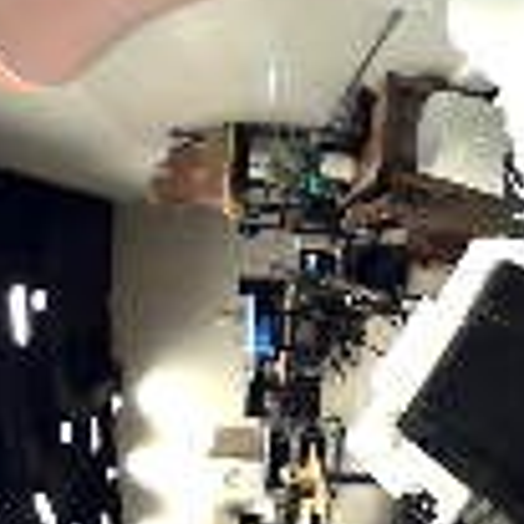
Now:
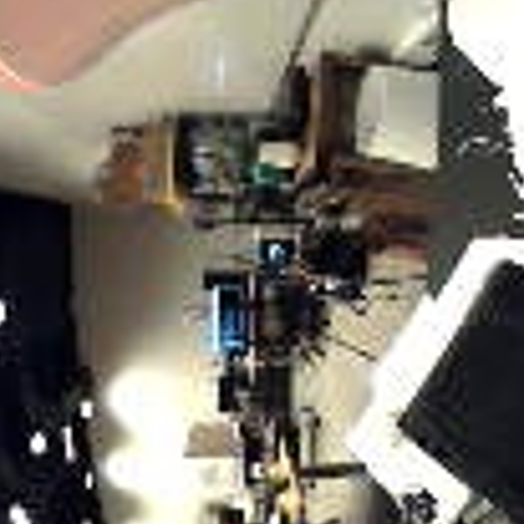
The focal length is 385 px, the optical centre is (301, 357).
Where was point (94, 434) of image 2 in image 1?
[120, 429]
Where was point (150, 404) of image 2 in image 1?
[181, 404]
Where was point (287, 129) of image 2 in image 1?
[346, 145]
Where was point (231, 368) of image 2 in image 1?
[261, 373]
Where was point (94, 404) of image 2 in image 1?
[123, 399]
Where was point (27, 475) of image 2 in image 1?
[55, 462]
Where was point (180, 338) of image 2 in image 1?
[220, 342]
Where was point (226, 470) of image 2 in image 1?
[248, 473]
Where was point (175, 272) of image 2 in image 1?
[219, 277]
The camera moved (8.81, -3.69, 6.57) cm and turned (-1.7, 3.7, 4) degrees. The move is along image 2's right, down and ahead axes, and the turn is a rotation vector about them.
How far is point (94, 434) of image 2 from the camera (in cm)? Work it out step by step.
Same point in image 1: (120, 429)
Lens distortion: too large to triangulate
Depth ~ 599.8 cm
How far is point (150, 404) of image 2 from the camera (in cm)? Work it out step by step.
Same point in image 1: (181, 404)
Lens distortion: too large to triangulate
Depth ~ 594.5 cm
